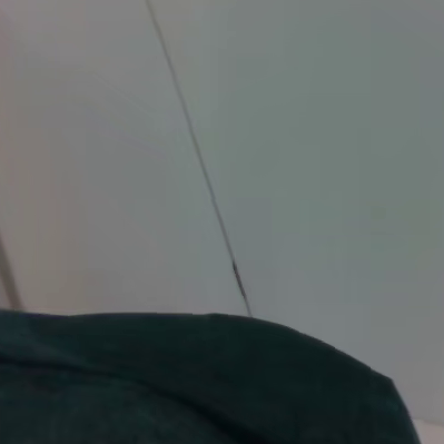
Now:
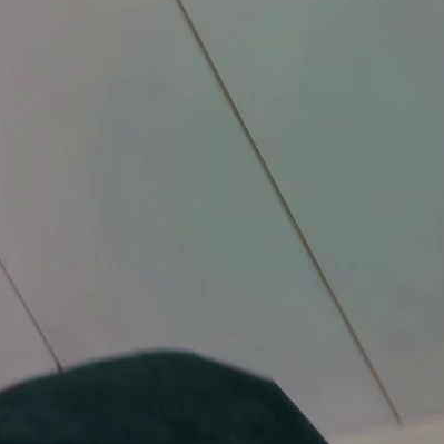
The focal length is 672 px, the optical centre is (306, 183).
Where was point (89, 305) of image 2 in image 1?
[273, 199]
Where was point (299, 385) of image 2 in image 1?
out of view
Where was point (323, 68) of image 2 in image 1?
out of view
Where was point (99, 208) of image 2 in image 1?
[305, 95]
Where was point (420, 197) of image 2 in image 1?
out of view
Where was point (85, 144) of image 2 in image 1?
[303, 16]
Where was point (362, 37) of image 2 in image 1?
out of view
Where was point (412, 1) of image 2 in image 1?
out of view
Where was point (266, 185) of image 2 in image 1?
out of view
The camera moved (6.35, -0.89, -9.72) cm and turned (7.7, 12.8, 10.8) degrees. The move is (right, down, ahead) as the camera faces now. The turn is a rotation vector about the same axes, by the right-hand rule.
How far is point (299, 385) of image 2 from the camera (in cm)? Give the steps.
Same point in image 1: out of view, so can't triangulate
Depth ~ 55.8 cm
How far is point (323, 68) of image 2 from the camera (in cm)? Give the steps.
Same point in image 1: out of view, so can't triangulate
Depth ~ 45.5 cm
